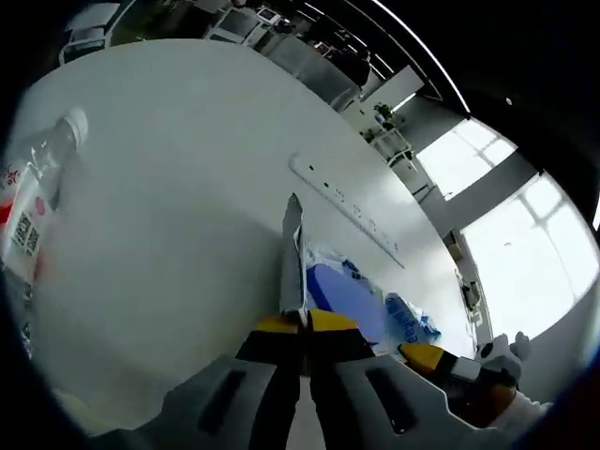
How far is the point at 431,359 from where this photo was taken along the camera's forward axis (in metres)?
0.13

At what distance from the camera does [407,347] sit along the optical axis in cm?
15.5

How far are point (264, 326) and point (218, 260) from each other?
6.5cm

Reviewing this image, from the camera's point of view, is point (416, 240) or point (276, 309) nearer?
point (276, 309)

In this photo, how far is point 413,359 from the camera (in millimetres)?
139

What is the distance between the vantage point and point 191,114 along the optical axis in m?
0.18

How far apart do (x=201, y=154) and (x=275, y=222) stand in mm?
100

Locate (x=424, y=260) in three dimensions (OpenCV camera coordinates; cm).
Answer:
(34.1, 10.8, 49.1)

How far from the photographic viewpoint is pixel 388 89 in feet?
13.35

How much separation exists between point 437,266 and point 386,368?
71.5 cm

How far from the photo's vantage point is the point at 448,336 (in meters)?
0.39

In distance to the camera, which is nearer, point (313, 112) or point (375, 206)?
point (375, 206)

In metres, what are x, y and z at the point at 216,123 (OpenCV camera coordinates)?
(-0.107, -0.119, 0.198)

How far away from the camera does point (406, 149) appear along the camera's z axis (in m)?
2.69

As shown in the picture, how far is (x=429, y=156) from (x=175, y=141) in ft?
14.26

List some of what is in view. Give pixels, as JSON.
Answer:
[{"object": "water bottle", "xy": [37, 202]}]

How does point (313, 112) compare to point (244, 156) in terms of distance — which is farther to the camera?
point (313, 112)

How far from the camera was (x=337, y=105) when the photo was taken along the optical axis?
0.77 metres
